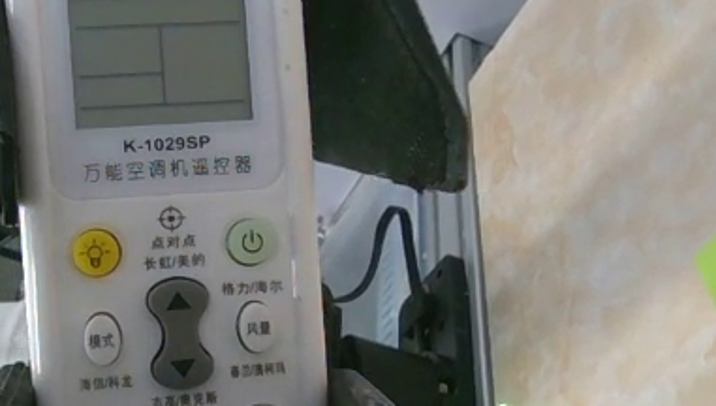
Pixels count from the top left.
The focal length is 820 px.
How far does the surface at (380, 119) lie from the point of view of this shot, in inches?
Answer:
6.4 inches
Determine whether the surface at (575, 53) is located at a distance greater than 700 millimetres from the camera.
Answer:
no
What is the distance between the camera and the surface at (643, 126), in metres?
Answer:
0.402 metres
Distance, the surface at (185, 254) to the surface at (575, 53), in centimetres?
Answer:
39.0 centimetres
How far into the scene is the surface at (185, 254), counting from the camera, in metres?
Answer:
0.132 metres
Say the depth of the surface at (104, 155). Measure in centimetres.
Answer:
13.0 centimetres
